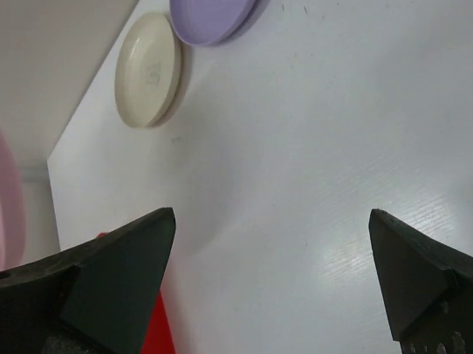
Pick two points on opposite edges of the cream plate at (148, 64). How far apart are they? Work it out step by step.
Physical size ≈ 19.9 cm
Edges: (140, 127), (156, 12)
Apparent size = √((156 − 140)² + (127 − 12)²) = 116 px
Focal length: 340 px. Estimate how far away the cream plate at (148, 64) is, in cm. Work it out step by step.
Depth = focal length × physical size / apparent size = 340 × 19.9 / 116 = 58.3 cm
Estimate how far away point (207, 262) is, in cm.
48.1
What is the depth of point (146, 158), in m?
0.600
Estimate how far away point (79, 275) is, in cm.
8.1
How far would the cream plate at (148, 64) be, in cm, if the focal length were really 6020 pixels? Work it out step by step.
Depth = focal length × physical size / apparent size = 6020 × 19.9 / 116 = 1032.7 cm
